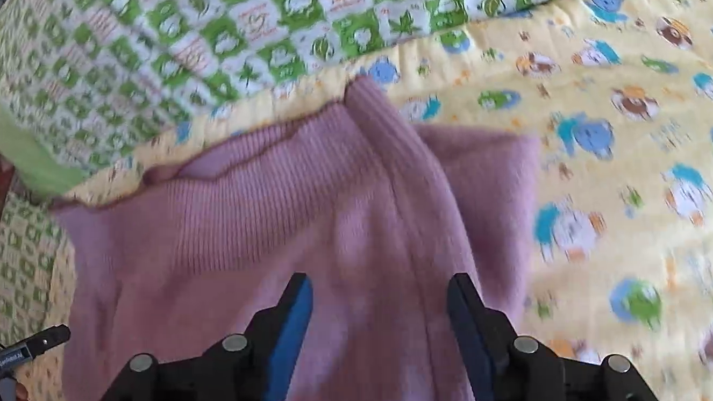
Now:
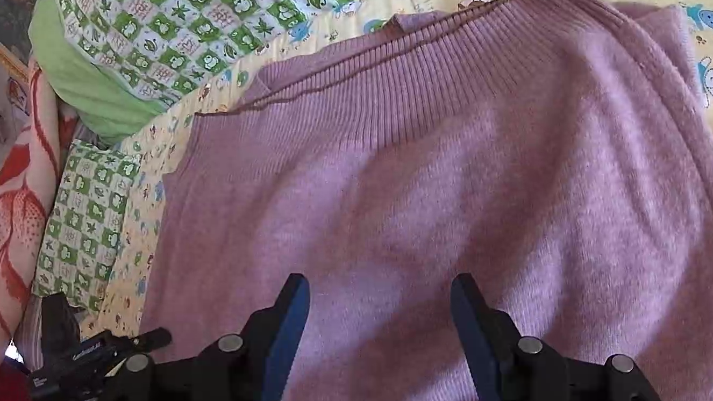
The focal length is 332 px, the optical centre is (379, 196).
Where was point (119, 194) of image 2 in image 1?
[47, 255]
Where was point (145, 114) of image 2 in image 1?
[70, 179]
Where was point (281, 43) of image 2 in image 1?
[169, 140]
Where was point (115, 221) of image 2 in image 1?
[44, 280]
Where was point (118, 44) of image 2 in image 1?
[40, 117]
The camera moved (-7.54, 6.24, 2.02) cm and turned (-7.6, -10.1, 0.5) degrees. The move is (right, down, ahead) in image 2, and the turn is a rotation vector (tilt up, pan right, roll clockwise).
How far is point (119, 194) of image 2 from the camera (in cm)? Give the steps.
Same point in image 1: (47, 255)
Lens distortion: too large to triangulate
Estimated depth ≈ 48.6 cm
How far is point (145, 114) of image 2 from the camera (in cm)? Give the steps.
Same point in image 1: (70, 179)
Lens distortion: too large to triangulate
Estimated depth ≈ 48.9 cm
